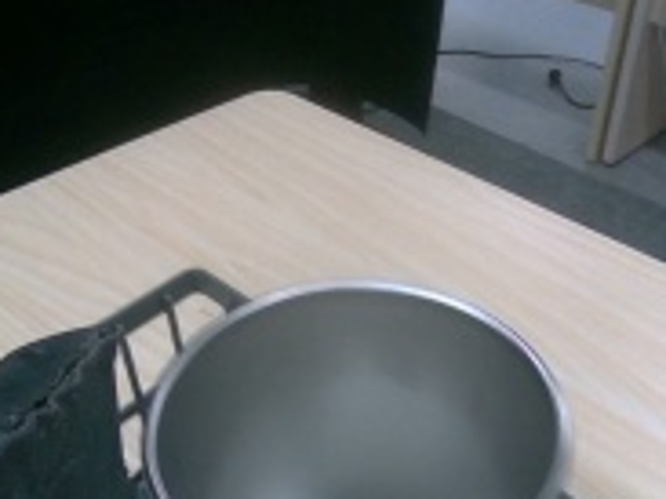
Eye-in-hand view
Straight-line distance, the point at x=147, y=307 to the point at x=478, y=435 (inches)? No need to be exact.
5 in
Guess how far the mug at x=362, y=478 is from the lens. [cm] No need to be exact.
22 cm
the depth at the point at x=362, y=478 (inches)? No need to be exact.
9 in
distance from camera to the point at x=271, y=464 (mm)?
210 mm
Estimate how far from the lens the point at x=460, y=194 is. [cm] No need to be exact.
51 cm
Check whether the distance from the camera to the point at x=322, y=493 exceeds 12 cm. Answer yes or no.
yes
